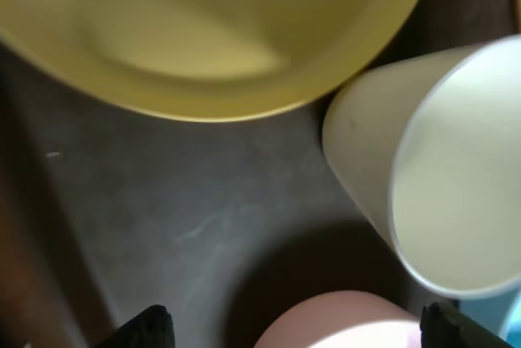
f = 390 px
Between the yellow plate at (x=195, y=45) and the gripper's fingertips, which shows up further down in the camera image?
The gripper's fingertips are further down in the camera image.
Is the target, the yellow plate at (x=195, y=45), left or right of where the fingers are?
Looks like left.
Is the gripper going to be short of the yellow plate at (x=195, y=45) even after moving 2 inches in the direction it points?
yes
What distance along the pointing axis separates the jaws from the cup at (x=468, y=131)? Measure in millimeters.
Approx. 79 millimeters.
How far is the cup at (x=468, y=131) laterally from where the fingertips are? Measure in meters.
Just about 0.070 meters to the right.
